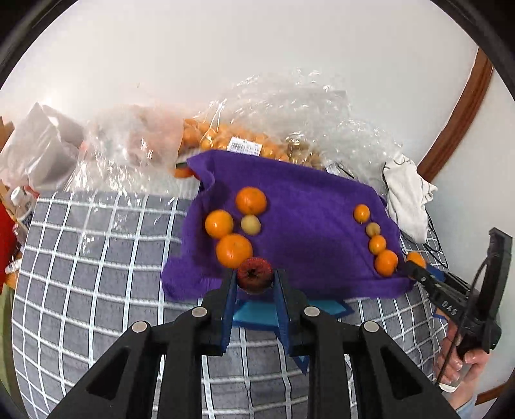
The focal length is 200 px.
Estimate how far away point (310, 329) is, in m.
0.066
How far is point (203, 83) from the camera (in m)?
0.310
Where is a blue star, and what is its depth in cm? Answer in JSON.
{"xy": [257, 314], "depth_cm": 19.9}
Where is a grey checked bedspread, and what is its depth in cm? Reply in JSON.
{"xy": [97, 258], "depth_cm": 17.9}
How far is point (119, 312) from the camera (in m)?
0.156
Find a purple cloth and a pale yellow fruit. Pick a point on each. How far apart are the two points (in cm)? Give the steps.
Purple cloth: pixel (309, 226), depth ≈ 28.7 cm
Pale yellow fruit: pixel (250, 225), depth ≈ 23.9 cm
Difference across the image ≈ 8.7 cm
Depth difference = 28.7 - 23.9 = 4.8 cm
Straight-line distance = √(difference across the image² + depth difference²) = √(8.7² + 4.8²) = 9.9 cm
